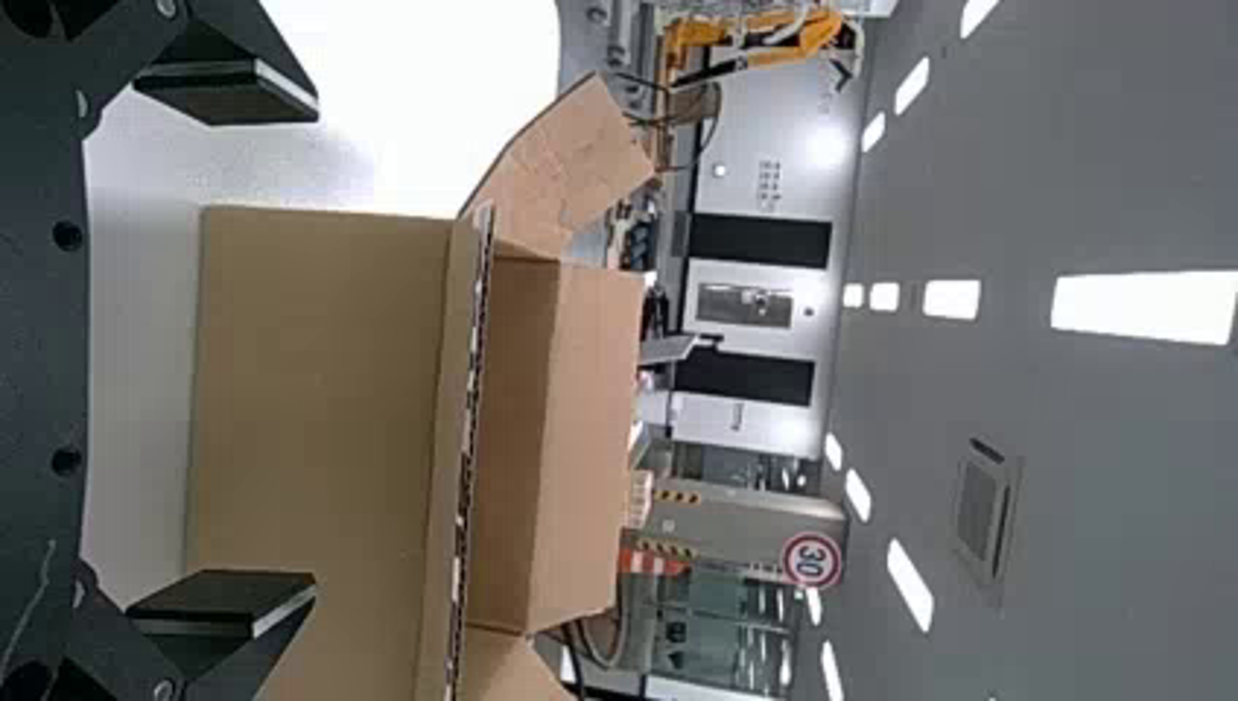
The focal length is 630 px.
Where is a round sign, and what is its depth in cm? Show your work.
Pixel: (810, 550)
Edges: (783, 560), (842, 560)
Span in the image = 842 - 783 = 59 px
Actual span ≈ 44.1 cm
Depth = focal length * actual span / span in the image = 630 * 44.1 / 59 = 470.9 cm
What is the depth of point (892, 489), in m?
6.380
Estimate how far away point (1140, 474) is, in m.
2.596
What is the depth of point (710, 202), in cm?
1070.5
